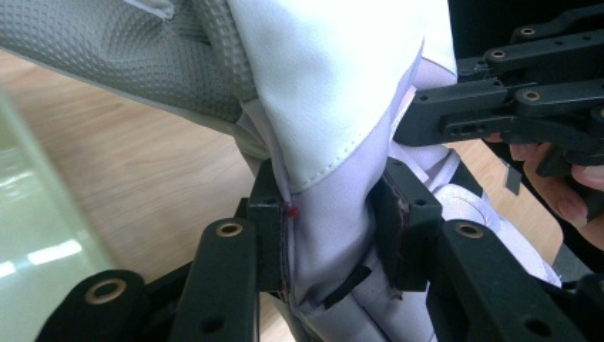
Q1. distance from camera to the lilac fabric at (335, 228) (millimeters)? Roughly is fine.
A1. 80mm.

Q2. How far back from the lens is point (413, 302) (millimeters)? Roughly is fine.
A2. 81mm.

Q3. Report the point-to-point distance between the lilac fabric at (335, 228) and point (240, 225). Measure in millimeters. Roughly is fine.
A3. 25mm.

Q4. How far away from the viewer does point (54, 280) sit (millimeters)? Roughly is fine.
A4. 200mm.

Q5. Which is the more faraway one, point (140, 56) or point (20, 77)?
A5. Point (20, 77).

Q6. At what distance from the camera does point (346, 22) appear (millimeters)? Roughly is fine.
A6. 66mm.

